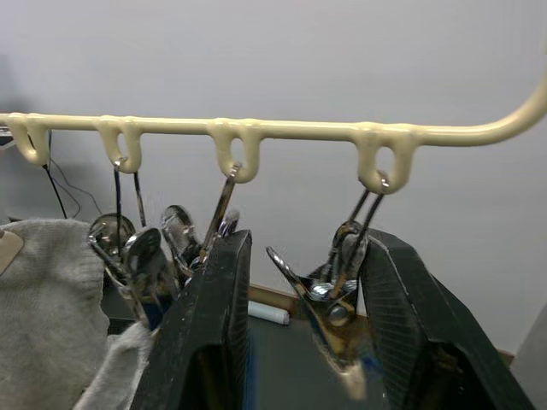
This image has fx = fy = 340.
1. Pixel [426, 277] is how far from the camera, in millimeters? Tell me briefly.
Close to 72 mm.
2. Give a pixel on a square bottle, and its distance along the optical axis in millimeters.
No square bottle in view, so I can't say.
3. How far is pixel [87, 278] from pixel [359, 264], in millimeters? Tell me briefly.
Around 140 mm.
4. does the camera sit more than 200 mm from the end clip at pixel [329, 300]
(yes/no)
No
